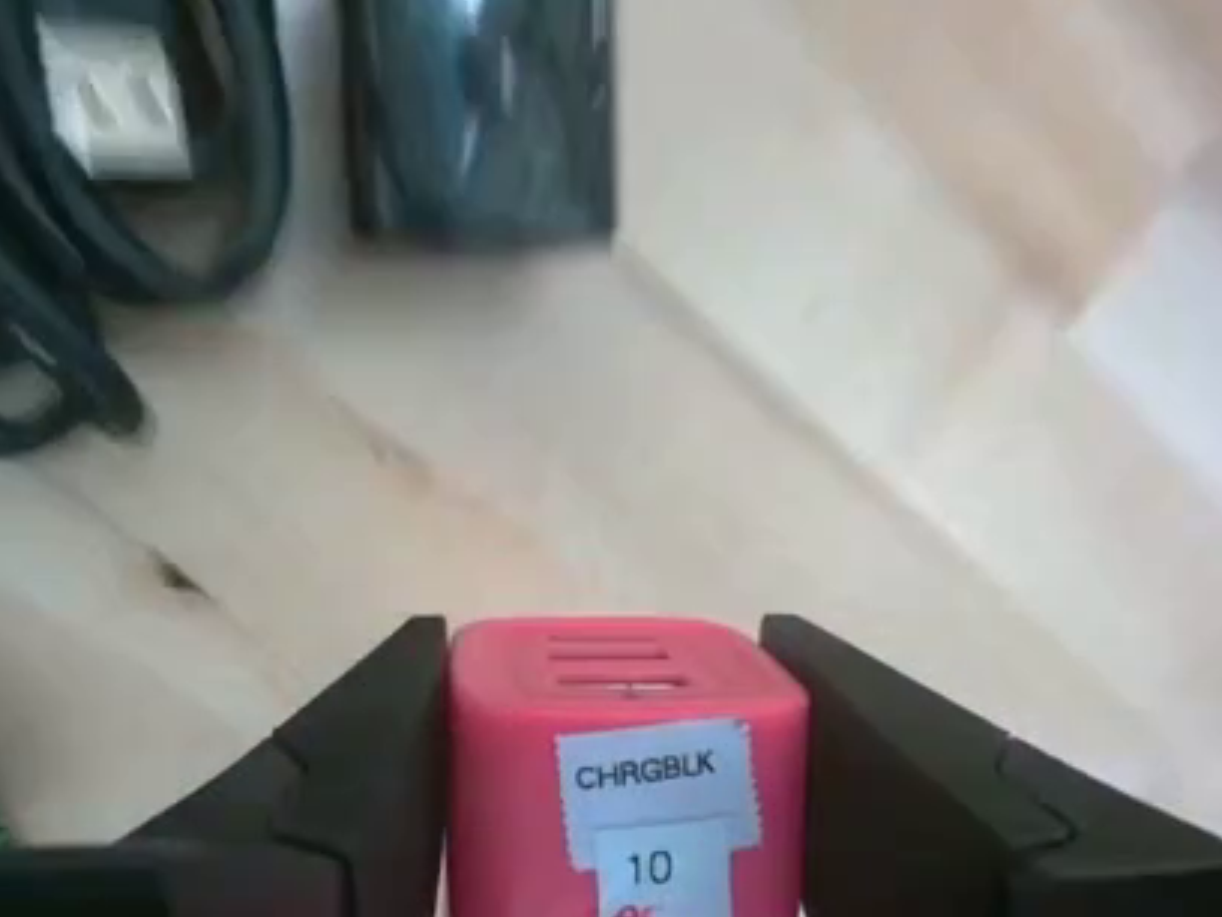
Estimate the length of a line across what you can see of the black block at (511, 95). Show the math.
Actual span ~ 3.0 cm
Edge pixels: (345, 95), (612, 95)
Apparent span = 612 - 345 = 267 px
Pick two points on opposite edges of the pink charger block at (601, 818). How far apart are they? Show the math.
Actual span ~ 3.0 cm
Edge pixels: (449, 815), (805, 823)
Apparent span = sqrt((805 - 449)**2 + (823 - 815)**2) = 356 px
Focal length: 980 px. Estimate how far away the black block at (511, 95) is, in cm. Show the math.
Distance = focal length * actual span / apparent span = 980 * 3.0 / 267 = 11.0 cm
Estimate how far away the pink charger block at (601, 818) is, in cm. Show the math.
Distance = focal length * actual span / apparent span = 980 * 3.0 / 356 = 8.3 cm
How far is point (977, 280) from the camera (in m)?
0.164
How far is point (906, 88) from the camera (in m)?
0.155
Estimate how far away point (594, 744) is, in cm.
7.7
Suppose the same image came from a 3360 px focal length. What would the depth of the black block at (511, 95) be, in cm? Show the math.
Distance = focal length * actual span / apparent span = 3360 * 3.0 / 267 = 37.8 cm
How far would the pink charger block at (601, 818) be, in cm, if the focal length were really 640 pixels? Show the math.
Distance = focal length * actual span / apparent span = 640 * 3.0 / 356 = 5.4 cm
